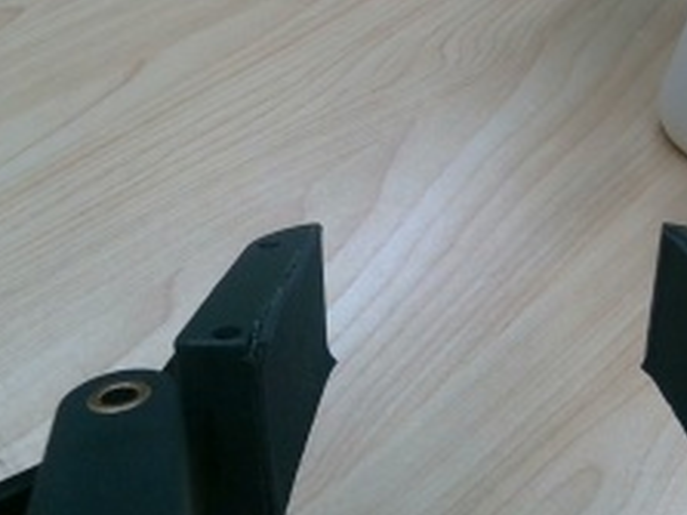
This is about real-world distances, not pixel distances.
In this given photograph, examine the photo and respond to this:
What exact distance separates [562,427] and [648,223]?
8.9 centimetres

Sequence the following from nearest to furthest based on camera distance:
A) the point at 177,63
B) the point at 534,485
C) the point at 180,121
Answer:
the point at 534,485
the point at 180,121
the point at 177,63

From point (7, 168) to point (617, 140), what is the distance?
0.735 ft

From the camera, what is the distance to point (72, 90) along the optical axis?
27.3 cm

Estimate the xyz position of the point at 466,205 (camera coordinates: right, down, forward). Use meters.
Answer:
(0.045, -0.019, 0.236)

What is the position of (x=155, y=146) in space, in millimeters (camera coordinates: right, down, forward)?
(-67, -40, 255)

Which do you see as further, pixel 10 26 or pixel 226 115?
pixel 10 26

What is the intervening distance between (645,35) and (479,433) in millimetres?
213

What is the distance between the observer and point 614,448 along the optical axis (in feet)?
0.59

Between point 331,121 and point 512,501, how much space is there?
15.4 centimetres

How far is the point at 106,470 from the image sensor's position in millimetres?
64

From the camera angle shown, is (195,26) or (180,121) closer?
(180,121)

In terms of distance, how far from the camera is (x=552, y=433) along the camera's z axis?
18.5 cm

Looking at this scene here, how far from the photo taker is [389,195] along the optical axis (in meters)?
0.24

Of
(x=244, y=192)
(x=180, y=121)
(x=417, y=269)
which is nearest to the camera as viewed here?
(x=417, y=269)

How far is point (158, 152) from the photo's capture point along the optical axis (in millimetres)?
252

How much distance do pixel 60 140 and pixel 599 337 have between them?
0.659 feet

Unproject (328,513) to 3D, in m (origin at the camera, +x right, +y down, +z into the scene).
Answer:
(-0.003, 0.067, 0.175)

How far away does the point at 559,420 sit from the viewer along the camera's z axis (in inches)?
7.37

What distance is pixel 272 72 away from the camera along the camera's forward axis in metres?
0.28

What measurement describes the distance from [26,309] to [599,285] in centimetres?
17.9

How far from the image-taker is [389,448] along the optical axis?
0.606 ft

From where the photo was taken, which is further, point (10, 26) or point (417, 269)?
point (10, 26)
